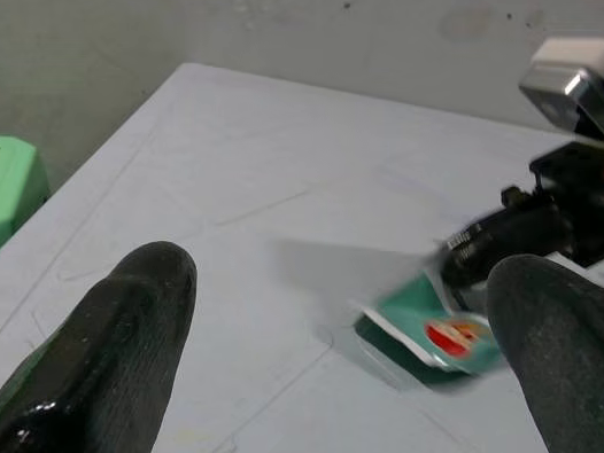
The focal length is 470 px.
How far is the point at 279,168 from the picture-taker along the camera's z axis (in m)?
0.394

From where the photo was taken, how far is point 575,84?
0.196m

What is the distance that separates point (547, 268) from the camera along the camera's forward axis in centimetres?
8.7

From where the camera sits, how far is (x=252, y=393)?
179 mm

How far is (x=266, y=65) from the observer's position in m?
0.803

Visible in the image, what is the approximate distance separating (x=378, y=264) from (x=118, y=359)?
0.757 feet

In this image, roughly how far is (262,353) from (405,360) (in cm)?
6.7

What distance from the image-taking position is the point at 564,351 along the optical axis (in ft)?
0.245

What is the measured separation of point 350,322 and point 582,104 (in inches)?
5.61

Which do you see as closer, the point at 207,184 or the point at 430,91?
the point at 207,184

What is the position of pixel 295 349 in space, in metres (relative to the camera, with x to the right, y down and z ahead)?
(-0.003, 0.054, 0.205)

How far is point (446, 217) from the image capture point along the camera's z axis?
0.371m

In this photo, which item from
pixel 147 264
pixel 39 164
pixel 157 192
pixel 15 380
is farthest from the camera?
pixel 39 164

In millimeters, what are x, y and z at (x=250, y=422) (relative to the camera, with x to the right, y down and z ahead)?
(-19, 71, 167)

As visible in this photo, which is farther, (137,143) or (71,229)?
(137,143)

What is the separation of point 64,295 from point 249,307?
82 millimetres

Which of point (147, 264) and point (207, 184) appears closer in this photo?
point (147, 264)

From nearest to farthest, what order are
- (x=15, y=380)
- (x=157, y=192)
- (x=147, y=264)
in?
(x=15, y=380), (x=147, y=264), (x=157, y=192)

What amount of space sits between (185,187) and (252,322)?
0.144m

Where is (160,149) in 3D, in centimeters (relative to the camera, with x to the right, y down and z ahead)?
(-11.5, -6.2, 37.7)

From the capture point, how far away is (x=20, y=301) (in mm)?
197

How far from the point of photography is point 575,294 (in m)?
0.075

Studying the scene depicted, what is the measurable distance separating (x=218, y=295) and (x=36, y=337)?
3.09 inches
